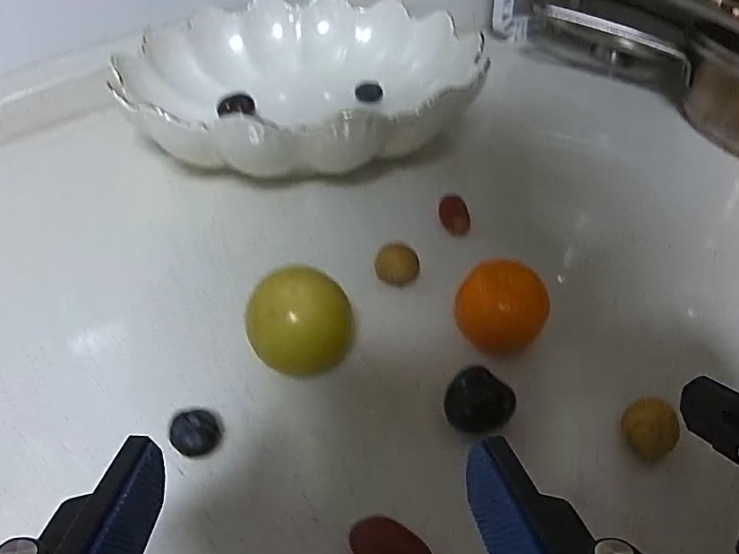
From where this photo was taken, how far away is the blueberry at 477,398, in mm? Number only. 214
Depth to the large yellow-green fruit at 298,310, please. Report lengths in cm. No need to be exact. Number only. 23
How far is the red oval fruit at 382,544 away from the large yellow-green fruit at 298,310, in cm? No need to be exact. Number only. 10
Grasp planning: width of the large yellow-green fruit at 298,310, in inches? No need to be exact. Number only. 2
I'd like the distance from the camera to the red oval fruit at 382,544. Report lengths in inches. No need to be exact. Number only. 7
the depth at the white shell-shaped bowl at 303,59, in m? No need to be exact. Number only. 0.48
